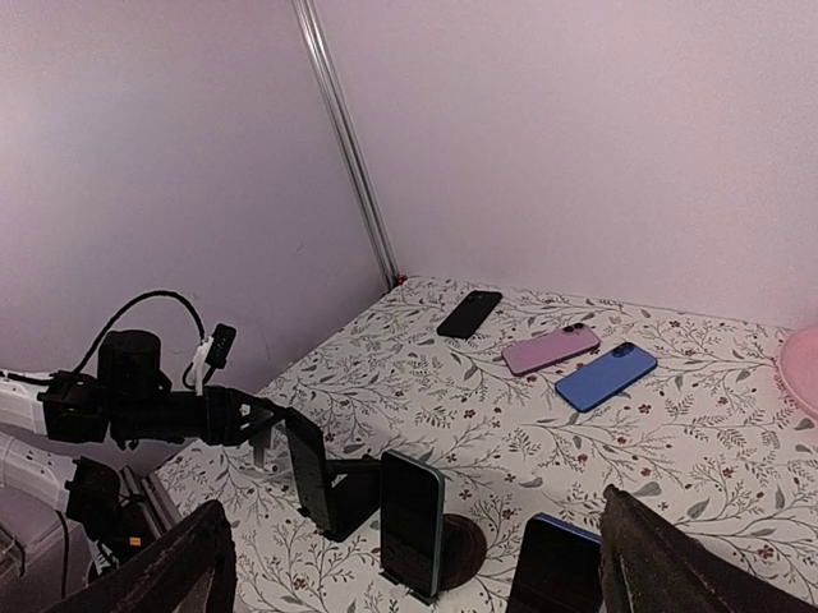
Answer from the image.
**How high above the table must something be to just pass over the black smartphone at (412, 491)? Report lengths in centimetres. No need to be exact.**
14 cm

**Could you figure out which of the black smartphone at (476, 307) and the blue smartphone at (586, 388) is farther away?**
the black smartphone

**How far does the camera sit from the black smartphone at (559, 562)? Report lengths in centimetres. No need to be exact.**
25 cm

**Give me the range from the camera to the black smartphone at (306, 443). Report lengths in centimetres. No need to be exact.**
42 cm

